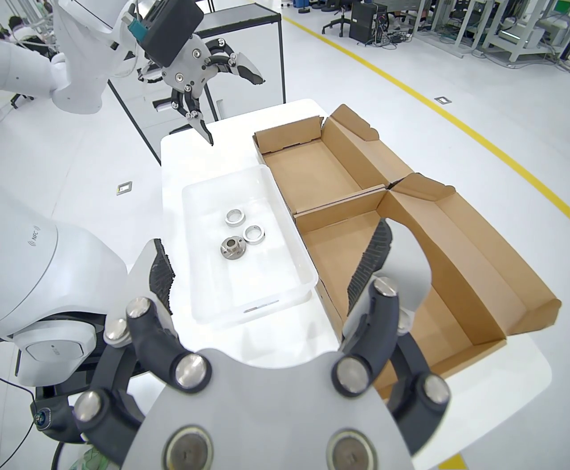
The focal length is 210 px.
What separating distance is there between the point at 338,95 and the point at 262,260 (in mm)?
2304

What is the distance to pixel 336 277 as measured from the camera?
0.417 metres

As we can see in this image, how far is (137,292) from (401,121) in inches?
89.77

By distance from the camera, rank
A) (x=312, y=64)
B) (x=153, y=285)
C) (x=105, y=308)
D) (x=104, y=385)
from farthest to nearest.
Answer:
(x=312, y=64), (x=105, y=308), (x=153, y=285), (x=104, y=385)

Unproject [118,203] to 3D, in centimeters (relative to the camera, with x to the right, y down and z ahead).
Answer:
(-110.1, -15.7, 148.9)

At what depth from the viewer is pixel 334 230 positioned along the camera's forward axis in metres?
0.480

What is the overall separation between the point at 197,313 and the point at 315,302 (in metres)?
0.203

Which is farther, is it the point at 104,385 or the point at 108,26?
the point at 108,26

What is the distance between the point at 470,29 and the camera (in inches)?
102.04

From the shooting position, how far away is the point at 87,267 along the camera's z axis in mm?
398

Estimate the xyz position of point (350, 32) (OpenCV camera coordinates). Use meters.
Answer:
(1.114, -2.875, 3.027)

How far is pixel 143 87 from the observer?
2.886 ft

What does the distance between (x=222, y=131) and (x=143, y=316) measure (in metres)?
0.775

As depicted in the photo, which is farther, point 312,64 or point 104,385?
point 312,64

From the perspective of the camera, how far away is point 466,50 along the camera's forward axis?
2.501 m

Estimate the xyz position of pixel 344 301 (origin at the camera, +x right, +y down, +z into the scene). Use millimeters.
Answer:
(124, 139, 390)

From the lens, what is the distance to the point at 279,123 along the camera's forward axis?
0.739 metres

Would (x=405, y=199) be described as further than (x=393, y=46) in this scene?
No

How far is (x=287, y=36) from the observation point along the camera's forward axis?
3.377 meters

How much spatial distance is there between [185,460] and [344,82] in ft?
9.493

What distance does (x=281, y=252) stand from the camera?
46.2 cm

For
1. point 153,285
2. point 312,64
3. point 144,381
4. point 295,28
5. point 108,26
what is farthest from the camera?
point 295,28

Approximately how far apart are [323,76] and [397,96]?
34.79 inches
